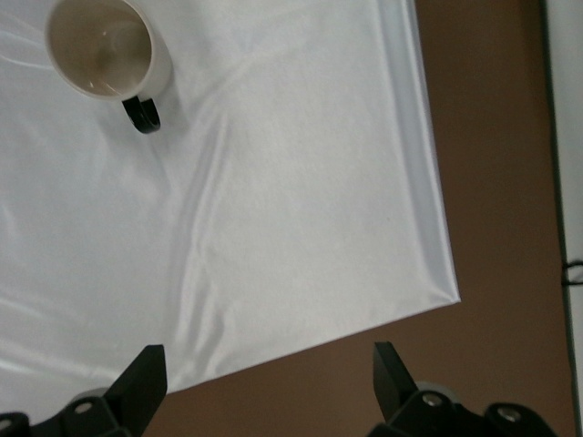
Of the mug located at (105, 50) and pixel (443, 105), the camera is closer to the mug located at (105, 50).
The distance between the lens and the cloth located at (274, 209) is 454 millimetres.
The distance of the mug located at (105, 50) from the cloth located at (274, 209) is about 261 millimetres.
The picture puts pixel (398, 306) at a depth of 508 millimetres.
Measured from the camera, pixel (328, 360) is 517 millimetres away.
The depth of pixel (224, 302) is 475 millimetres.
Pixel (95, 255) lies at roughly 439 millimetres from the camera.
Pixel (224, 302) and pixel (398, 306) are 247 millimetres apart.
